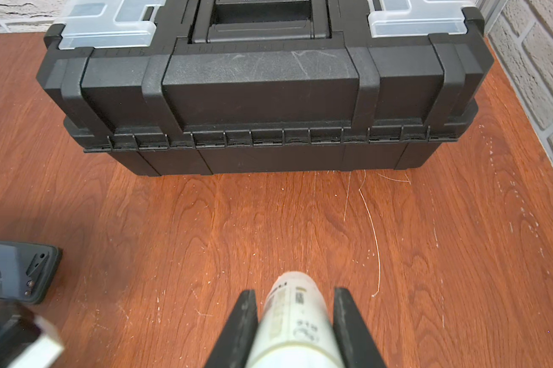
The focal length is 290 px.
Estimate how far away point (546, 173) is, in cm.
36.4
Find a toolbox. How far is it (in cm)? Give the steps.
Position in the image: (282, 59)
Opposite edges: (41, 65), (489, 53)
Apparent size = sqrt((489 - 41)^2 + (65 - 53)^2) = 448 px
Physical size ≈ 38.1 cm
Distance from the camera = focal length * physical size / apparent size = 290 * 38.1 / 448 = 24.7 cm
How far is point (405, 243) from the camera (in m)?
0.33
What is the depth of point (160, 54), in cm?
23.8
